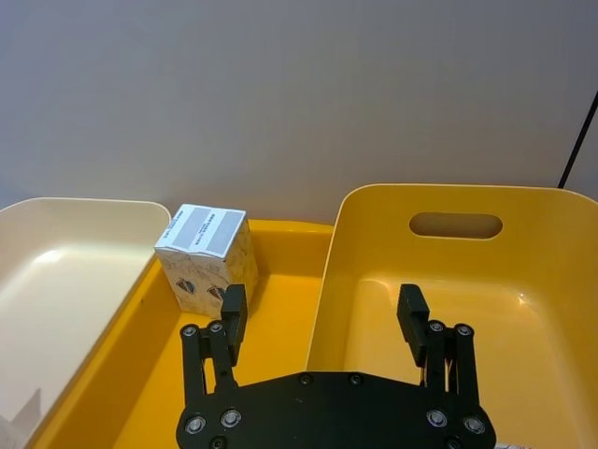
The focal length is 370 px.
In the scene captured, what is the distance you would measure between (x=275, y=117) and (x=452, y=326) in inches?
10.07

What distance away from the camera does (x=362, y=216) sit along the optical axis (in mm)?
343

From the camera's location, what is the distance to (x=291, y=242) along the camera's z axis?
37.6 centimetres

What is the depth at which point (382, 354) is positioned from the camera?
1.092 feet

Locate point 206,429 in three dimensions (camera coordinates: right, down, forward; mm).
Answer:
(-28, 61, 108)

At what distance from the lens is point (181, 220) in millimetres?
344

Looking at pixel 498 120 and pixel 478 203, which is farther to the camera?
pixel 478 203

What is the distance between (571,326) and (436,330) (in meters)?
0.241

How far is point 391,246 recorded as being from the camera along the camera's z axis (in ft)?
1.209

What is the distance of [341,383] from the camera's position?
12.0 centimetres

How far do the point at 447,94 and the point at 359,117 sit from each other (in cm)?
6.8

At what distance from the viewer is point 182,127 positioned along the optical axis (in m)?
0.342

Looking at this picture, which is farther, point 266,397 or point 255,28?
point 255,28

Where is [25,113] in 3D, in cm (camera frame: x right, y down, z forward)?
(-28.1, -11.3, 37.1)

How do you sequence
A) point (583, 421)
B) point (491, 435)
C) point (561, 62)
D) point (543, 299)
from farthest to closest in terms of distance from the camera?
point (543, 299), point (583, 421), point (561, 62), point (491, 435)

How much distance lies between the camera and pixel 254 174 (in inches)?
14.15

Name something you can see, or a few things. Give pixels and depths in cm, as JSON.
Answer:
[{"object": "deep yellow tub", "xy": [523, 280], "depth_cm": 35.5}]

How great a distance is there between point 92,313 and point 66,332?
2.9 centimetres
